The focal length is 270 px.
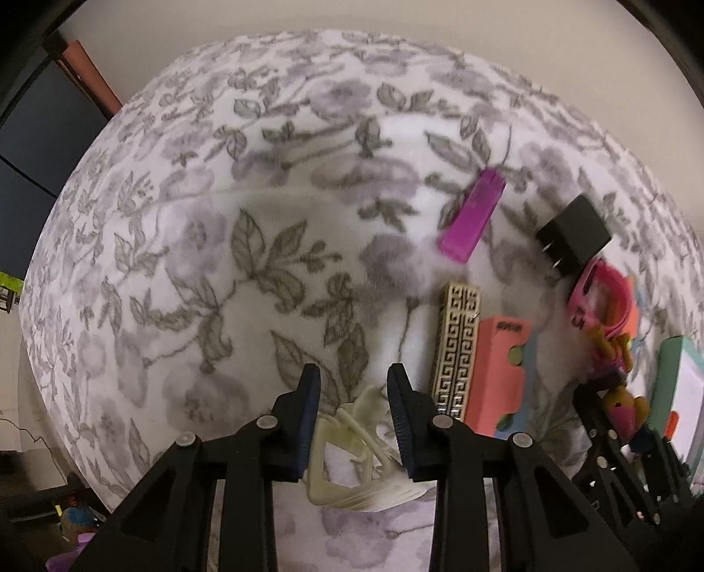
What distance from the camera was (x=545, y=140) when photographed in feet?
0.568

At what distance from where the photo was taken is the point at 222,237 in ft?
0.577

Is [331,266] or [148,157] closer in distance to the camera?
[331,266]

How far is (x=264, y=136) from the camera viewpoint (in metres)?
0.198

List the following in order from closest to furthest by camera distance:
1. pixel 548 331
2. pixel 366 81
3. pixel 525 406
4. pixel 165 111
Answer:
pixel 525 406
pixel 548 331
pixel 366 81
pixel 165 111

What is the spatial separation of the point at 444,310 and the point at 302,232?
101 mm

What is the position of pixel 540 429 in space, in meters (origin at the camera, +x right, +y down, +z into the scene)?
(0.124, 0.083, 0.130)

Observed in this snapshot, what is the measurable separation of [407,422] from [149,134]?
0.416 m

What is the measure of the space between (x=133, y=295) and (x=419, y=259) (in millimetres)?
227

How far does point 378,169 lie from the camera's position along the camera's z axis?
0.178 meters

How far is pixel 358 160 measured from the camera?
0.596ft

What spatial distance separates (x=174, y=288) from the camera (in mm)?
172

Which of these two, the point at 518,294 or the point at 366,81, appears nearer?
the point at 518,294

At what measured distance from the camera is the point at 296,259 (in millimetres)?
168

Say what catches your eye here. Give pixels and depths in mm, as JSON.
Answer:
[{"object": "floral cover", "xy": [220, 264], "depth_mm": 172}, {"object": "cream hair clip", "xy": [357, 445], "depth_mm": 119}]

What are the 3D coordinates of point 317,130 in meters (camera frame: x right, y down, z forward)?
(-0.028, -0.143, 0.193)

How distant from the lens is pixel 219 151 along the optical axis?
20.1cm

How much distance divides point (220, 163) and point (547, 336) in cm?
28.9
